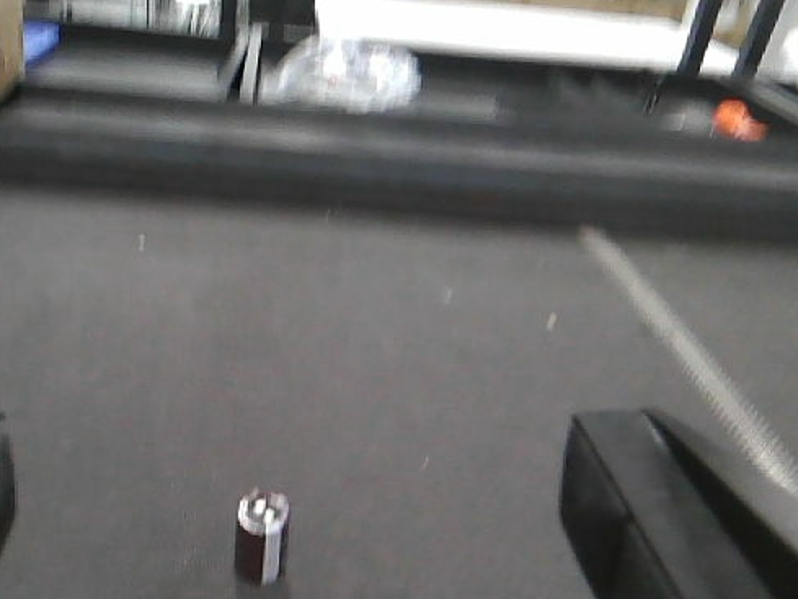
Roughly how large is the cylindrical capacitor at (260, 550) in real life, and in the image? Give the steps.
Actual size: about 4.9 cm
Edge pixels: (258, 583), (264, 493)
Apparent size = sqrt((264 - 258)^2 + (583 - 493)^2) = 90 px
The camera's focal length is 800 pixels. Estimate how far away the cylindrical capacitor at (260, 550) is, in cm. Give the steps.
Depth = focal length * actual size / apparent size = 800 * 4.9 / 90 = 43.6 cm
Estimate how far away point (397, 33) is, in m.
2.070
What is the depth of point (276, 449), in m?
0.562
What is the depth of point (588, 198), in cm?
90.7
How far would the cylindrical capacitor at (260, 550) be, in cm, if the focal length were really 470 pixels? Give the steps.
Depth = focal length * actual size / apparent size = 470 * 4.9 / 90 = 25.6 cm
